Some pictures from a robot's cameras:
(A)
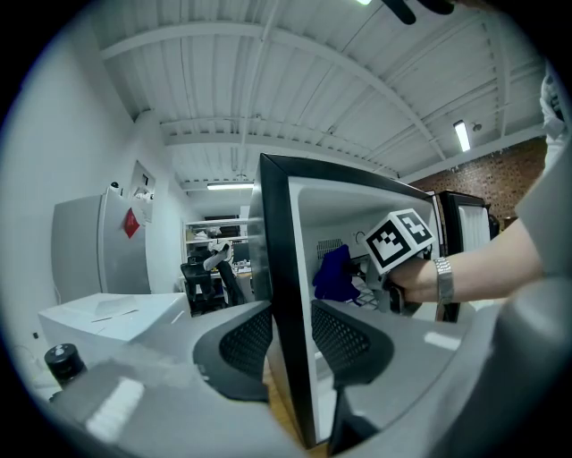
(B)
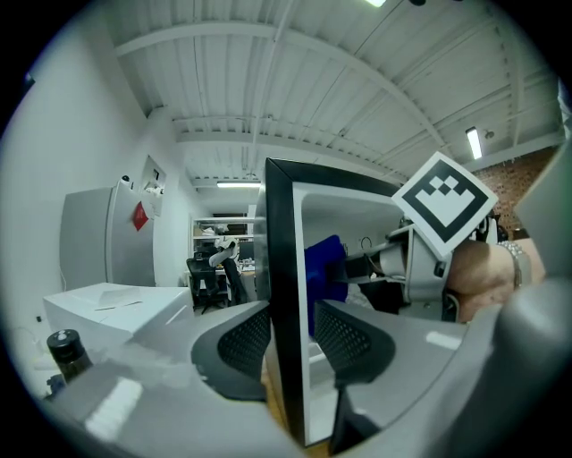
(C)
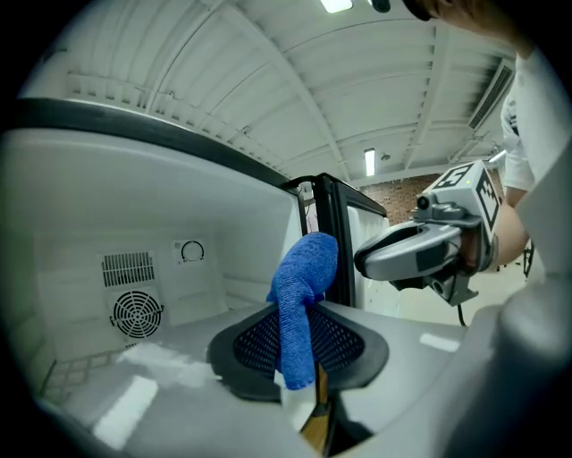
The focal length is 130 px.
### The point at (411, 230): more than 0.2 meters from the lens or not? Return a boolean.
false

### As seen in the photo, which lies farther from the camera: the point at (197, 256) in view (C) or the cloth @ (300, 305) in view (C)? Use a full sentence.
Out of the point at (197, 256) in view (C) and the cloth @ (300, 305) in view (C), the one further from the camera is the point at (197, 256) in view (C).

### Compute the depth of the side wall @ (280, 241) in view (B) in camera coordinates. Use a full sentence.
The distance from the camera to the side wall @ (280, 241) in view (B) comes out to 0.10 meters.

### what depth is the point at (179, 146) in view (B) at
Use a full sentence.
Along the camera's viewing axis, the point at (179, 146) in view (B) is 1.63 meters out.

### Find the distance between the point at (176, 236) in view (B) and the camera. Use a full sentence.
Seen from the camera, the point at (176, 236) in view (B) lies at a depth of 2.10 meters.

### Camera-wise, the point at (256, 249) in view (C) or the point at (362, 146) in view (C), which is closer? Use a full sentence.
Between the point at (256, 249) in view (C) and the point at (362, 146) in view (C), the one closer to the camera is the point at (256, 249) in view (C).

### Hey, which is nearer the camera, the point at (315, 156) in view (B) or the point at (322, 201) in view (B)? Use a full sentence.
Comparing how far the point at (315, 156) in view (B) and the point at (322, 201) in view (B) are from the camera, the nearer is the point at (322, 201) in view (B).

